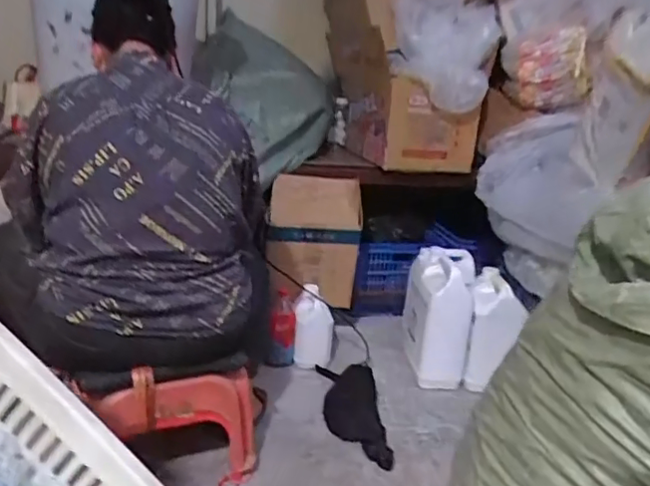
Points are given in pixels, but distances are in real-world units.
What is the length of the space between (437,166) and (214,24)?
1410 millimetres

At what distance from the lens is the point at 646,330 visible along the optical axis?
586 millimetres

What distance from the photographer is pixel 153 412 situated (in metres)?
1.083

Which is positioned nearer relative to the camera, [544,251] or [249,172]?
[249,172]

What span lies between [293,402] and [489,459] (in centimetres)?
83.5

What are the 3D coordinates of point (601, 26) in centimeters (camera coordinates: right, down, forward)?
(58.2, -45.6, 122.0)

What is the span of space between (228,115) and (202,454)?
0.741m

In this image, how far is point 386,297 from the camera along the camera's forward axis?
2077 millimetres

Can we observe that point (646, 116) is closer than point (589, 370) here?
No

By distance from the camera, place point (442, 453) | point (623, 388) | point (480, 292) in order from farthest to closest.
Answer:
point (480, 292)
point (442, 453)
point (623, 388)

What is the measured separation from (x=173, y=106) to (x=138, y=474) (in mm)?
765

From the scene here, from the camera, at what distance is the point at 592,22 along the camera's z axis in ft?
3.911

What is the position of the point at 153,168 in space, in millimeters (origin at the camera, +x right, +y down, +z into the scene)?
(-296, -128, 997)

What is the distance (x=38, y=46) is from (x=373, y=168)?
115.9 centimetres

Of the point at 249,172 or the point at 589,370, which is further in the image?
the point at 249,172

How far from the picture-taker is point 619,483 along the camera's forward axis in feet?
2.157

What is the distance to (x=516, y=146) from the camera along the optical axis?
5.137 ft

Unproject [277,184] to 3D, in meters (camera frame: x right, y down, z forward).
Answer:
(-0.144, -0.177, 1.759)

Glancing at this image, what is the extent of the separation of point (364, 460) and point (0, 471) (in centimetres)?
94.7

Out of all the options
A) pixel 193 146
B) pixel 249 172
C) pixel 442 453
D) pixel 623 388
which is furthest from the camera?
pixel 442 453

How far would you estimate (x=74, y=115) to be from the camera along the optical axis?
99.8cm

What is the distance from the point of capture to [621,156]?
1.205 meters

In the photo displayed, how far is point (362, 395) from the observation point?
1.436 meters
